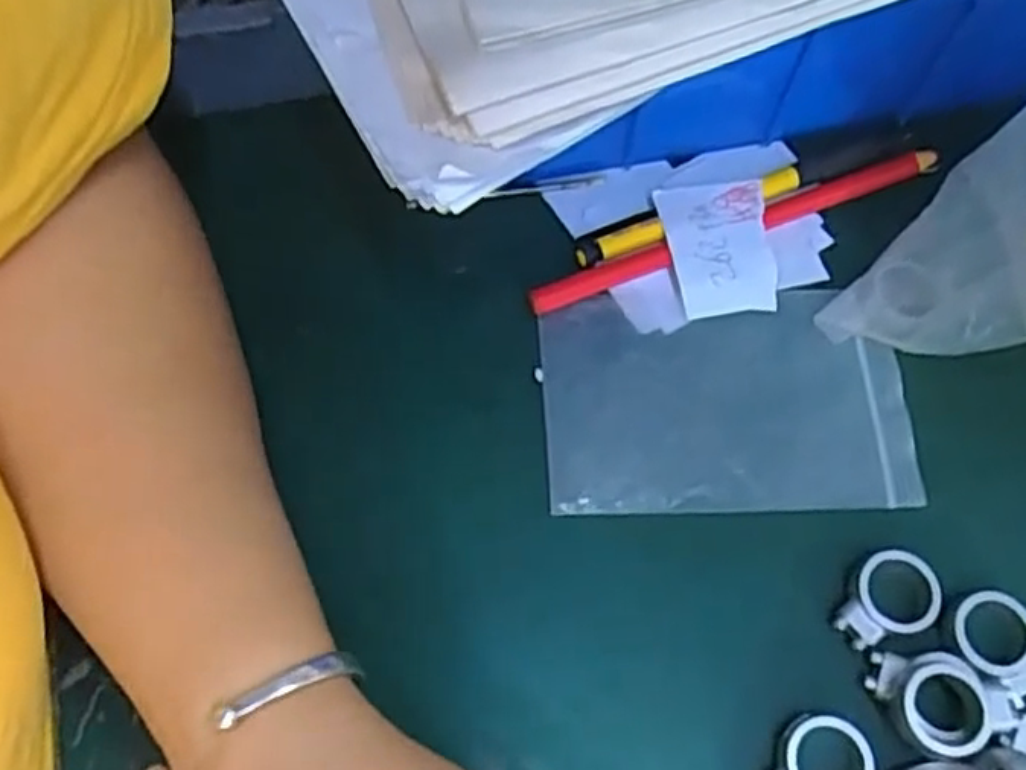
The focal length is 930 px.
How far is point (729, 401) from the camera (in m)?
0.31
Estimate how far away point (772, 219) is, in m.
0.33
